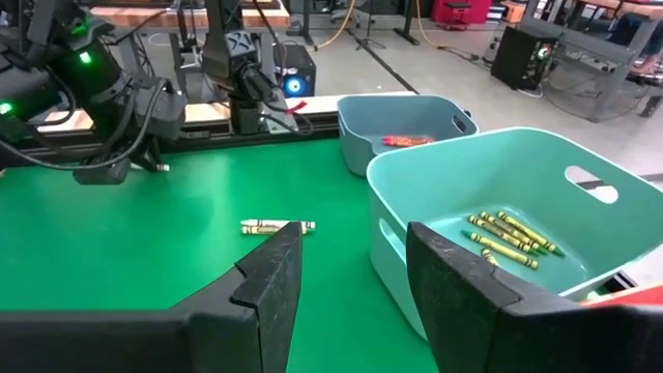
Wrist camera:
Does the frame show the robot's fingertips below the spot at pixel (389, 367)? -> no
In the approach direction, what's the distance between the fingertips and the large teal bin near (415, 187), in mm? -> 275 millimetres
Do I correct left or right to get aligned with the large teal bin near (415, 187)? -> right
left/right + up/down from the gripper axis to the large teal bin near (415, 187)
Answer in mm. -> right 90 millimetres, down 87 millimetres
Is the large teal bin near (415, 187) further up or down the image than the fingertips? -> up
